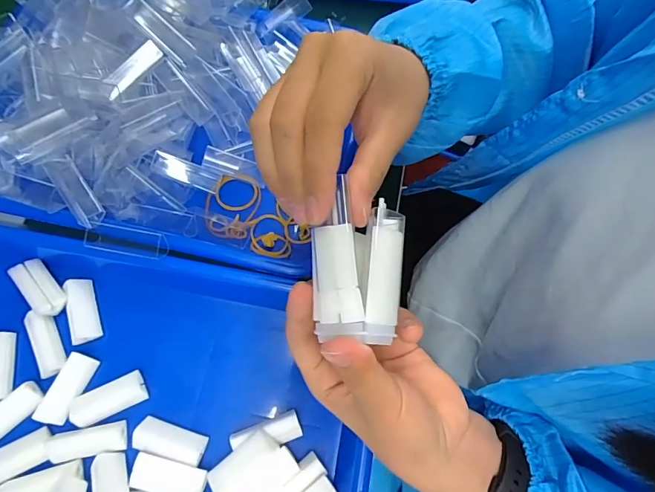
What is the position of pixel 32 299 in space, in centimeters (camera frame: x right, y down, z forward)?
(-20.9, 3.8, 29.2)

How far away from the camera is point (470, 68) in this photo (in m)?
0.236

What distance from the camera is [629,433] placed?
0.621 ft

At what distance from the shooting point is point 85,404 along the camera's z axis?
27.8cm

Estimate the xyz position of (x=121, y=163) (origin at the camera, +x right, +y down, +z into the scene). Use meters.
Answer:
(-0.166, -0.067, 0.332)

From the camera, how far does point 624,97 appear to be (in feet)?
0.705

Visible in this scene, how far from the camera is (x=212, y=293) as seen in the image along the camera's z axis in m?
0.319

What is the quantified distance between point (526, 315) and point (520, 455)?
0.277 ft

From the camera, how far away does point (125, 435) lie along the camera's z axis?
10.81 inches

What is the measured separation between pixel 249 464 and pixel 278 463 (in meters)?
0.018

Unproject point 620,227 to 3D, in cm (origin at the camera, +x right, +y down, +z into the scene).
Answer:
(14.8, -1.0, 20.8)

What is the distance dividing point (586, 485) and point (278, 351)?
0.201 meters

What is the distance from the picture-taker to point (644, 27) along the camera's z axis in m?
0.239

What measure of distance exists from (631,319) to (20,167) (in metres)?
0.406

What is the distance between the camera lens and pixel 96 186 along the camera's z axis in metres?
0.323

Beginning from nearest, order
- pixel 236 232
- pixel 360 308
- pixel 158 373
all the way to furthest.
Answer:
pixel 360 308 → pixel 158 373 → pixel 236 232

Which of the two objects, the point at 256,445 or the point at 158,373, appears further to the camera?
the point at 158,373

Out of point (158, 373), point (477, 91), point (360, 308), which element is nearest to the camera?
point (360, 308)

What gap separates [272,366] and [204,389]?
5.0 cm

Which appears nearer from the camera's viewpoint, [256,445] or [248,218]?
[256,445]

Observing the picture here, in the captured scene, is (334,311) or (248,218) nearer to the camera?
(334,311)

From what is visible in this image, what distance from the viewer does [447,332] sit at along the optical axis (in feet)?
1.222

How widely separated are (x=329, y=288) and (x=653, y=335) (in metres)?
0.146
